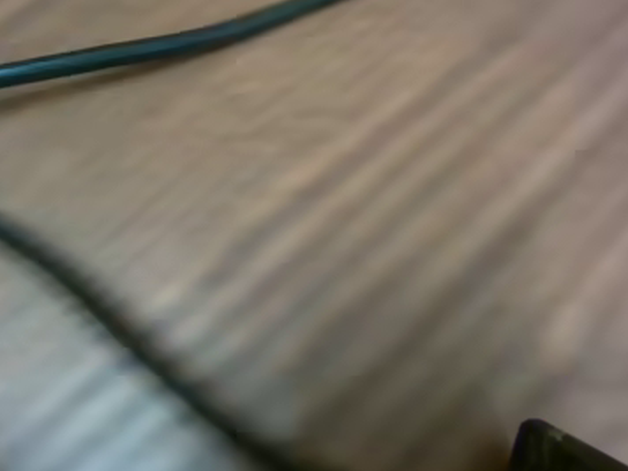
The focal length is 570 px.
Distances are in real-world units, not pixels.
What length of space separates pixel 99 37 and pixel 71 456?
89 millimetres

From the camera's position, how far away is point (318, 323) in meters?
0.105

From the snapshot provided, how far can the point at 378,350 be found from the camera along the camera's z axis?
105 mm

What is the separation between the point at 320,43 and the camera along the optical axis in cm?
12.9

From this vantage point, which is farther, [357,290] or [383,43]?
[383,43]

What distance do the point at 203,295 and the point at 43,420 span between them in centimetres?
3.5

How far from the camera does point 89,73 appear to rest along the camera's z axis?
0.120 meters

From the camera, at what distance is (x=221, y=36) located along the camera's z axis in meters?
0.125

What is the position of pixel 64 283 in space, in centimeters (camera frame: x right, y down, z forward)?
(-4.7, 0.9, 10.2)

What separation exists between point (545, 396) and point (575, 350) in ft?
0.034

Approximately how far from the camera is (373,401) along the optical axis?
0.332 feet

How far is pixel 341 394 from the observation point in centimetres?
10.1

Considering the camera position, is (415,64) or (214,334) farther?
(415,64)

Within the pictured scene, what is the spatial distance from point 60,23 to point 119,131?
0.109 feet

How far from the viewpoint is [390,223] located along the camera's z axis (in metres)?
0.114

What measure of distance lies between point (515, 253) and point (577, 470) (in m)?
0.042

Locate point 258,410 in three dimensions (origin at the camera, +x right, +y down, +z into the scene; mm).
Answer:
(-10, 30, 98)

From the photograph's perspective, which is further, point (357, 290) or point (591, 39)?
point (591, 39)

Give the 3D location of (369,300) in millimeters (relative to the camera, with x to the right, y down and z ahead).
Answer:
(10, 12, 108)

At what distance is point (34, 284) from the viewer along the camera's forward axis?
3.99 inches

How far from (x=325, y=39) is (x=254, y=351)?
7.2 cm
